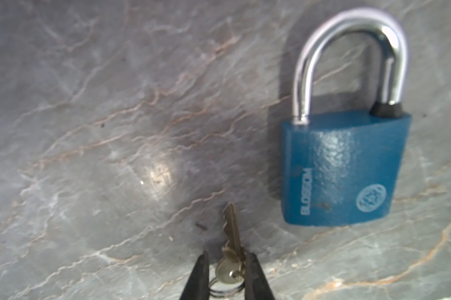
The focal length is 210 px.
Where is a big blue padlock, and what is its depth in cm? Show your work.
Position in the image: (341, 150)
Endpoints: (344, 224), (348, 10)
Size in pixels = sqrt((348 - 344)^2 + (224 - 10)^2) = 214 px
True size ≈ 6.2 cm
Distance = focal length * true size / size in pixels = 210 * 6.2 / 214 = 6.1 cm
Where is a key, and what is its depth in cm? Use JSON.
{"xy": [232, 264], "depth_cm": 9.4}
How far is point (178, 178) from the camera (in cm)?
8.2
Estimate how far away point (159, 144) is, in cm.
7.6
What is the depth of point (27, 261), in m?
0.10
